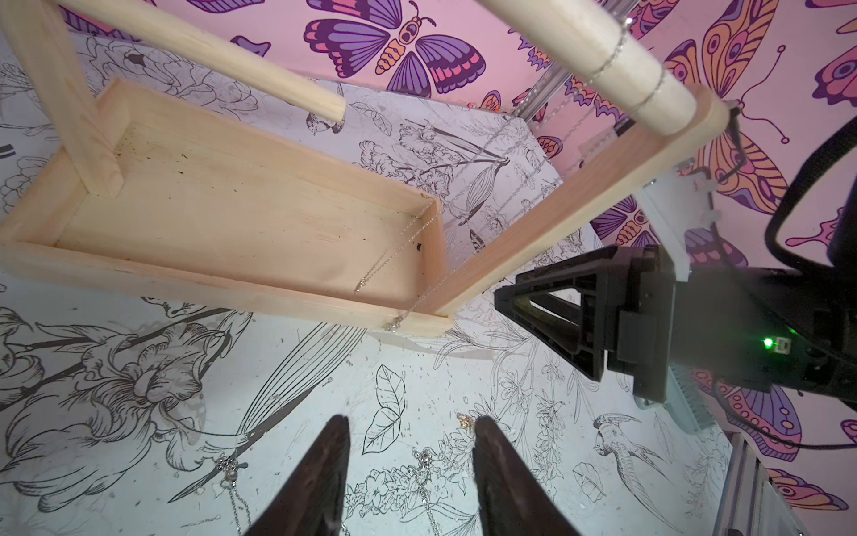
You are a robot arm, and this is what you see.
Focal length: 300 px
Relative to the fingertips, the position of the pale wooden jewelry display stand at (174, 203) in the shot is higher.
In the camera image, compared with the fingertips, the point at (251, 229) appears higher.
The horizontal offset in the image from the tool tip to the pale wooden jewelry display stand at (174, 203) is 7.6in to the left.
